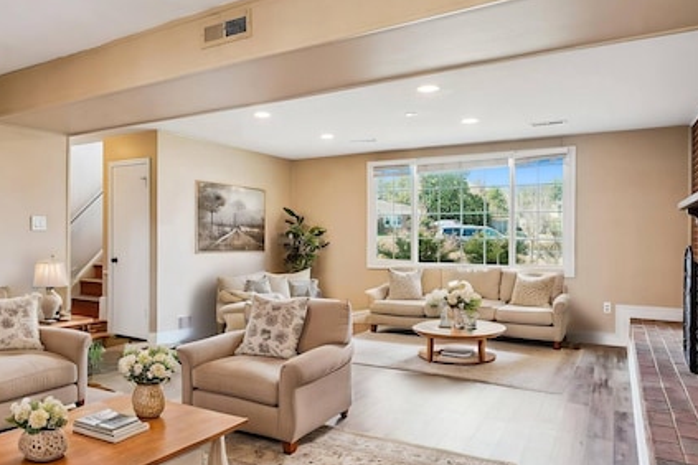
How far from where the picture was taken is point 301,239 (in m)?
7.70

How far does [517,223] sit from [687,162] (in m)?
1.87

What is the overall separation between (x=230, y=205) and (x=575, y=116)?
13.7ft

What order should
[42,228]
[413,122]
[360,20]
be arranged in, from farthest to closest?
[413,122] > [42,228] > [360,20]

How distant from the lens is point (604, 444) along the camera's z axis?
331 centimetres

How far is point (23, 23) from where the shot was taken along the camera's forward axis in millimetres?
2961

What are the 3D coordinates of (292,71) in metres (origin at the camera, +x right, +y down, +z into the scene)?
(-0.32, -0.90, 2.97)

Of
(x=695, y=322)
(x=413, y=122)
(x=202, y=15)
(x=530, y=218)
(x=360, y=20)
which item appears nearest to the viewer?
(x=360, y=20)

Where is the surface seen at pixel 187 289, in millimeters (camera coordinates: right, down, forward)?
(-1959, 688, 6230)

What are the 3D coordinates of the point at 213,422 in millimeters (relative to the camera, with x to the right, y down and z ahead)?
(-657, 920, 2492)

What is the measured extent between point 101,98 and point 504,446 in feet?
11.1

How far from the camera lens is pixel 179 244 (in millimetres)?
6126

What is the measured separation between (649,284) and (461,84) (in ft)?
11.6

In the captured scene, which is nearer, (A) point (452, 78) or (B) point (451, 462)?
(B) point (451, 462)

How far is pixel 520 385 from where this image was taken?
4.56 m

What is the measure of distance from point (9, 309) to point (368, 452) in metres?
2.71

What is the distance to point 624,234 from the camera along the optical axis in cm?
623

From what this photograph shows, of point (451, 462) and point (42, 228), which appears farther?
point (42, 228)

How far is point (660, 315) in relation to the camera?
19.9 ft

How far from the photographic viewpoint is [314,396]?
3.21 m

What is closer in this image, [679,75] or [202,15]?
[202,15]

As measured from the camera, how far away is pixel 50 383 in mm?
3374

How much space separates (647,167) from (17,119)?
247 inches
